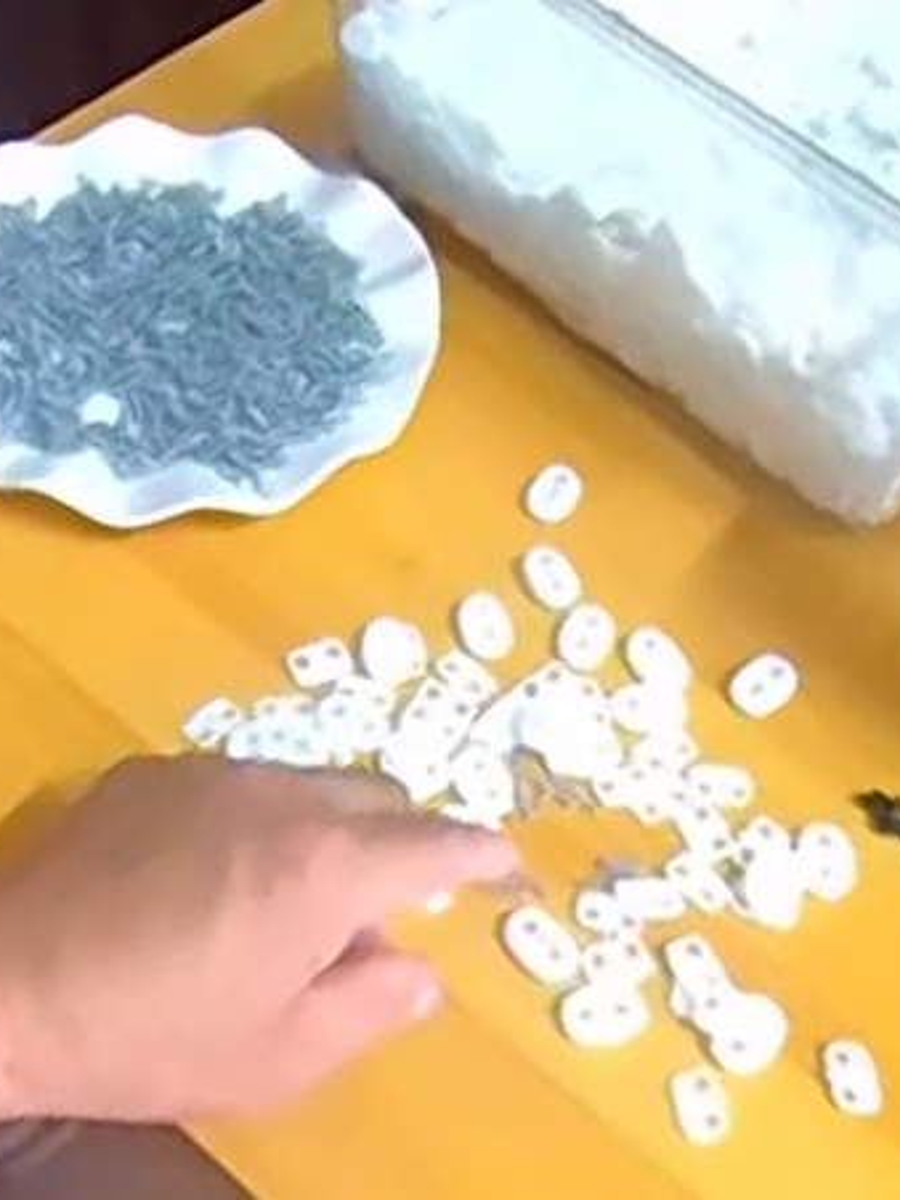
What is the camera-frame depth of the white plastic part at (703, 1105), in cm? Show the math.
Edge pixels: (700, 1065), (700, 1146)
Actual size across the view ~ 2.1 cm
Apparent size = 1146 - 1065 = 81 px
Focal length ~ 1770 px
Depth = focal length * actual size / apparent size = 1770 * 2.1 / 81 = 45.9 cm
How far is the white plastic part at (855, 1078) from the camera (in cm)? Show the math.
Edge pixels: (852, 1039), (852, 1116)
Actual size across the view ~ 2.1 cm
Apparent size = 1116 - 1039 = 77 px
Depth = focal length * actual size / apparent size = 1770 * 2.1 / 77 = 48.3 cm
